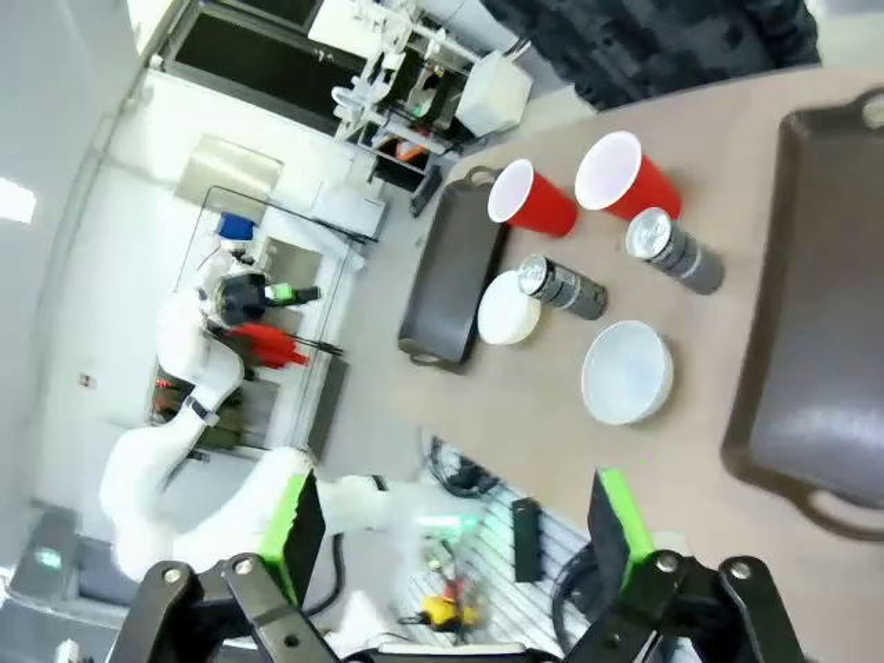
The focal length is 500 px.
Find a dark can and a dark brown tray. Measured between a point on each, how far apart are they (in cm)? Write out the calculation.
Dark can: pixel (547, 282), depth ≈ 56.4 cm
Dark brown tray: pixel (808, 413), depth ≈ 35.6 cm
Offset across the image ≈ 24.1 cm
Depth offset = 56.4 - 35.6 = 20.8 cm
Distance = √(offset across the image² + depth offset²) = √(24.1² + 20.8²) = 31.8 cm
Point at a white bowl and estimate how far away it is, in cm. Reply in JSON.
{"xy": [507, 311], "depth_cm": 72.2}
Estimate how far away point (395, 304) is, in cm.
359.3
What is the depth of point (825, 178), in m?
0.374
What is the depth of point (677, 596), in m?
0.085
